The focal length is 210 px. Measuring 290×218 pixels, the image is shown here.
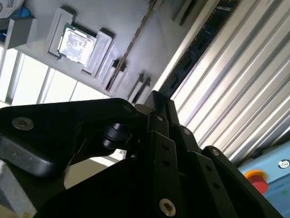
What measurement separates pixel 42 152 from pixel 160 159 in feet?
0.132

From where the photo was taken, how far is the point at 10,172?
0.218 ft

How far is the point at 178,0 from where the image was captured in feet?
0.756

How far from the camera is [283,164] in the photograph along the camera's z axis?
29.6 centimetres

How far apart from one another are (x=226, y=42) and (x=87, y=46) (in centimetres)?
16.7

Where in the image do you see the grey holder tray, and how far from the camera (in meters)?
(142, 6), 0.233 meters

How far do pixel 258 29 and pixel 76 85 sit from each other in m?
0.240

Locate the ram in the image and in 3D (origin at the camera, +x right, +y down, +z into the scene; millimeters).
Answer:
(202, 45), at (38, -42, 138)

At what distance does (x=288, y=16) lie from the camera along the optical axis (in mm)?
240

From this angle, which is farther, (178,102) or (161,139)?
(178,102)

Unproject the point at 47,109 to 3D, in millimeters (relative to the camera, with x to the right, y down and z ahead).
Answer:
(-38, 0, 84)

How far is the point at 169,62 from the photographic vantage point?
0.264 meters

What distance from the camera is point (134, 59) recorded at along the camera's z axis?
10.27 inches

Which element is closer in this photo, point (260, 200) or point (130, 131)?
point (260, 200)

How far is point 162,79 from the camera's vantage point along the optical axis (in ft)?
0.909

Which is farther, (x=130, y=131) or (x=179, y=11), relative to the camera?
(x=179, y=11)

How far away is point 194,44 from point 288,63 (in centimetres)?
19.2

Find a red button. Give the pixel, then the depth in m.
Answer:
(256, 179), 0.296 m

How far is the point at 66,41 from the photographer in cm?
24.3

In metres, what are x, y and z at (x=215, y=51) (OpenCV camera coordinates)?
(0.087, -0.072, 0.262)
